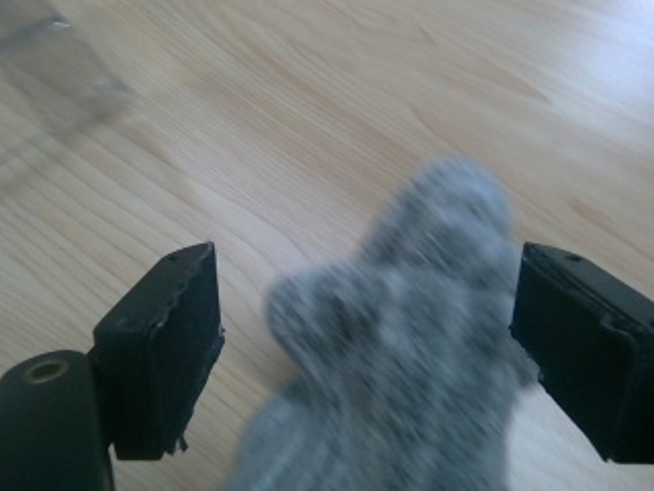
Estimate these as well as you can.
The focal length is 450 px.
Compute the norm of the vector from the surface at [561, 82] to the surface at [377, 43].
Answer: Around 10.6 centimetres.
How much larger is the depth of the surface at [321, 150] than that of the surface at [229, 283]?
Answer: Around 2.9 centimetres.
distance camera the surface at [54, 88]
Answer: Around 23.4 centimetres.
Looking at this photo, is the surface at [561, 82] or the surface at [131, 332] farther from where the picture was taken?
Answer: The surface at [561, 82].
